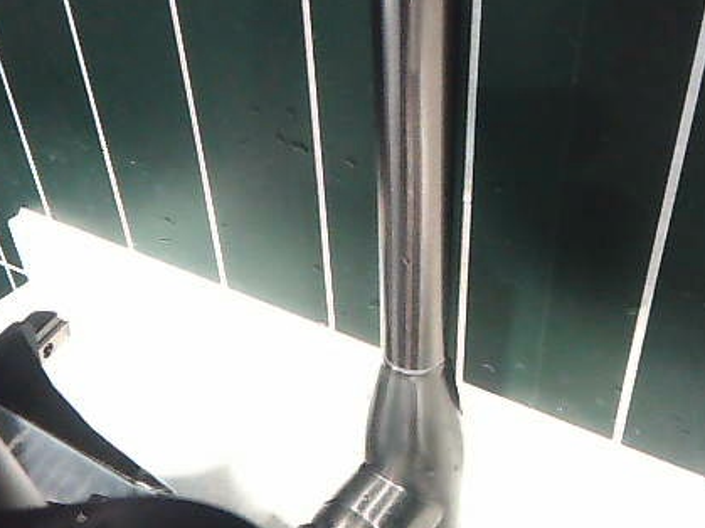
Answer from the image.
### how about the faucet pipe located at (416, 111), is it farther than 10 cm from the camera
yes

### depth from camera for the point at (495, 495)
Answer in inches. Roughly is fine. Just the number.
16

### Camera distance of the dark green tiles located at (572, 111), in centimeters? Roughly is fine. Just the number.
28

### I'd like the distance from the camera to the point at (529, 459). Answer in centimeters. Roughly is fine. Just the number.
37

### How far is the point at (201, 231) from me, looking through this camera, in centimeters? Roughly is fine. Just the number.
44

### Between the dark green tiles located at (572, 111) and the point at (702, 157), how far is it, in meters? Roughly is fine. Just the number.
0.05

